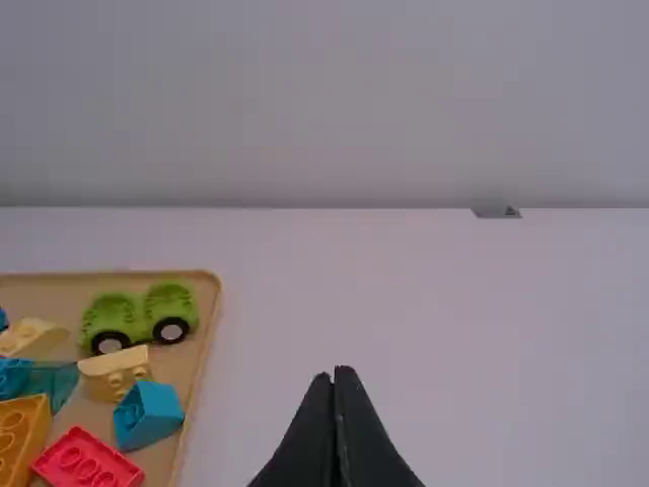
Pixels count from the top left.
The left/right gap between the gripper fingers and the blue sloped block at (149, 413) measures 4.8 inches left.
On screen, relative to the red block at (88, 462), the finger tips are higher.
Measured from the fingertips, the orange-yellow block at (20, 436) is 10.6 inches away.
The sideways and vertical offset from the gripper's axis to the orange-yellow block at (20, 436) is 7.9 inches left and 5.8 inches down.
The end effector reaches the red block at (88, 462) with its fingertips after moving 6.0 inches left, 6.1 inches down and 3.6 inches forward.
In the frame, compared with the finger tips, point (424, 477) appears lower.
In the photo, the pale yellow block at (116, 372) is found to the left of the gripper.
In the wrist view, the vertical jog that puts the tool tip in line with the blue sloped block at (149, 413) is 5.5 inches down.
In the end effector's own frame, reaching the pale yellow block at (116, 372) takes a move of 6.2 inches left, 5.2 inches down and 5.7 inches forward.
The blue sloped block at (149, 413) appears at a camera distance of 10.1 inches.
